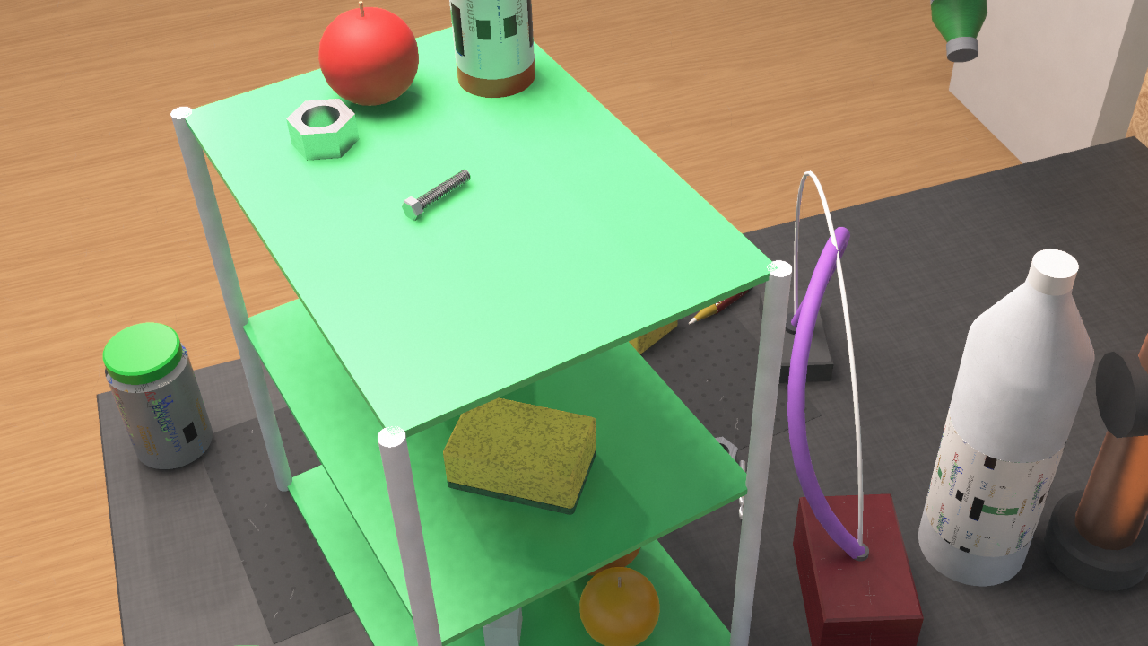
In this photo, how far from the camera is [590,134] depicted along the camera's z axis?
2.820ft

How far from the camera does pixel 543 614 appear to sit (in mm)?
1052

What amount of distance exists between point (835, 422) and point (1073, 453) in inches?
8.27

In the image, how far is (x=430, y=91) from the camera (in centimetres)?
90.2

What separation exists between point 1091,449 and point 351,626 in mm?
669

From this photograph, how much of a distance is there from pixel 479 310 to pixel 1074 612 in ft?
1.97

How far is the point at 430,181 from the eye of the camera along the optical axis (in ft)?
2.71

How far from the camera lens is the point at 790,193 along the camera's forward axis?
2.68m

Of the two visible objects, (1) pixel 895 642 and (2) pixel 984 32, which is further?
(2) pixel 984 32

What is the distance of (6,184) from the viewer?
2.77 meters

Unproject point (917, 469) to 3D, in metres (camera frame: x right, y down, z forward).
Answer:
(0.305, 0.130, 1.158)

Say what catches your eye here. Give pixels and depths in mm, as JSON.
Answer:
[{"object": "bottle", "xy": [1007, 426], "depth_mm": 939}, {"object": "sponge", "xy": [522, 454], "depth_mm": 868}]

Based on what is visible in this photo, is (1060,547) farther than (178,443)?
No

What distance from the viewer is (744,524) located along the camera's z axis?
916mm

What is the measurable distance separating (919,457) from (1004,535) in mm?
157

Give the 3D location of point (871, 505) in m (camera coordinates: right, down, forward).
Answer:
(0.239, 0.147, 1.048)

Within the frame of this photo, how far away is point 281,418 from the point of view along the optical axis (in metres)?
1.22

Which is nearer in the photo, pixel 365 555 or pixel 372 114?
pixel 372 114
